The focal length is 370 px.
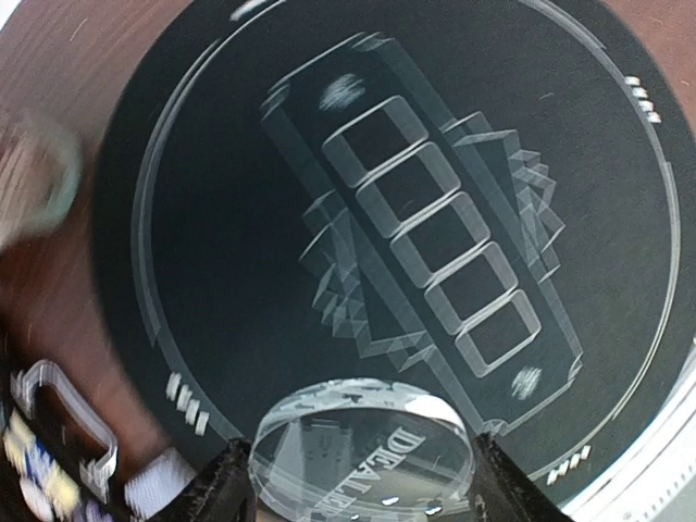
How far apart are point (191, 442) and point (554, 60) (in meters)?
0.372

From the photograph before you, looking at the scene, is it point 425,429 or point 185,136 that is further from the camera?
point 185,136

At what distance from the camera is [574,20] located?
0.638ft

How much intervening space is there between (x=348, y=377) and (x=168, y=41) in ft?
0.868

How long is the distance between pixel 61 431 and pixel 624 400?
46.1 cm

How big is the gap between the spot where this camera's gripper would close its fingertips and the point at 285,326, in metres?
0.134

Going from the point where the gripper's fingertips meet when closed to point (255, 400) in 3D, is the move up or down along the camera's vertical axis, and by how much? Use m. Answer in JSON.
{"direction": "down", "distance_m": 0.032}

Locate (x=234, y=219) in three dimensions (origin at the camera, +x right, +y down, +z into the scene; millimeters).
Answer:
(-75, -32, 213)

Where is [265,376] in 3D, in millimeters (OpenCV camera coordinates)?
(-59, 67, 221)

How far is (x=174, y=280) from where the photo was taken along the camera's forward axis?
0.217 meters

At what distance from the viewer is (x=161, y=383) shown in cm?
22.4

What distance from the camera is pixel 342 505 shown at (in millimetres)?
93

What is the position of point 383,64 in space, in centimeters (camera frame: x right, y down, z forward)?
(1.6, -12.8, 20.2)

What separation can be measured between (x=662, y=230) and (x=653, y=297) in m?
0.051

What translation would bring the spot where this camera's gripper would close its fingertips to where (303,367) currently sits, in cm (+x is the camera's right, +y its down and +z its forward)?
(-3.5, 0.7, 12.7)

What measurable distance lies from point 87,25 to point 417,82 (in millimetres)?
281

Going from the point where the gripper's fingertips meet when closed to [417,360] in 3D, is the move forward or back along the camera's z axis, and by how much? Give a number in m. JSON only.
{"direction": "forward", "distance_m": 0.125}

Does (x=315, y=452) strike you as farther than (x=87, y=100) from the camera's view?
No

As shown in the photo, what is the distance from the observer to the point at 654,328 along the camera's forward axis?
21.4 centimetres

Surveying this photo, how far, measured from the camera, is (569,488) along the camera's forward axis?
227 millimetres

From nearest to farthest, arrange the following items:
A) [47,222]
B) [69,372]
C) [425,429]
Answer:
[425,429] < [47,222] < [69,372]

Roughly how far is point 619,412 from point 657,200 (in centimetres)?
16.4

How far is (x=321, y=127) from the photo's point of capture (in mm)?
207

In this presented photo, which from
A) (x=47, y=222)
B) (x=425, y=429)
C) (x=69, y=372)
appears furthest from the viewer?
(x=69, y=372)

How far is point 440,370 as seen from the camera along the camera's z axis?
21.9cm

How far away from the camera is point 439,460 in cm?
9.0
